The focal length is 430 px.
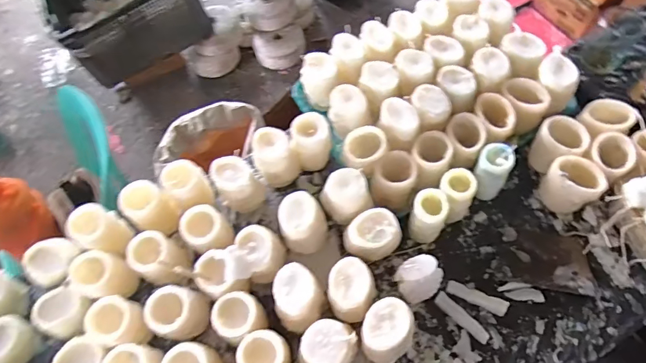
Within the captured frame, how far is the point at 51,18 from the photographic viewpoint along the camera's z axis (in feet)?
4.760

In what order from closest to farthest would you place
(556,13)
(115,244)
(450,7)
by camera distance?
(115,244) → (450,7) → (556,13)

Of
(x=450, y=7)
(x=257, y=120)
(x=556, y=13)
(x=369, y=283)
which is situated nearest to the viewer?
(x=369, y=283)

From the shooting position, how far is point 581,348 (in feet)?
2.034

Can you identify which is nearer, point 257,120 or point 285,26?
point 257,120

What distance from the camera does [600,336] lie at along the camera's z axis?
2.055ft

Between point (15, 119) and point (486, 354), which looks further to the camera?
point (15, 119)

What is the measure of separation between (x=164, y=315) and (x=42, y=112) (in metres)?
1.545

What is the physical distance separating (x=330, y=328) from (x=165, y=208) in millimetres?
325

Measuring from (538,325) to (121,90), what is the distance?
5.628ft

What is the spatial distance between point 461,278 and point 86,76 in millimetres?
1609

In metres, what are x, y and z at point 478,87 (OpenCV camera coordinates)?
(0.268, -0.161, 0.737)

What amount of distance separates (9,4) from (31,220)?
6.215 feet

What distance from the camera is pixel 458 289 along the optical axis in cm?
66.6

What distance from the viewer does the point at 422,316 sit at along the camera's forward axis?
26.04 inches

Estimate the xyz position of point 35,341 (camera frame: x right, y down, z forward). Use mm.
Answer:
(-436, 242, 650)

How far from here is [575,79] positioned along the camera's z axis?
28.01 inches

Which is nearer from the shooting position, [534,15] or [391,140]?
[391,140]

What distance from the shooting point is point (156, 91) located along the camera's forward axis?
1.685 meters

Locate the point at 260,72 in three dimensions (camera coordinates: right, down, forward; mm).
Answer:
(-254, -445, 1746)

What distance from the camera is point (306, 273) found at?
602 mm

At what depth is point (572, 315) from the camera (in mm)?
642

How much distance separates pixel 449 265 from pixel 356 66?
1.251ft
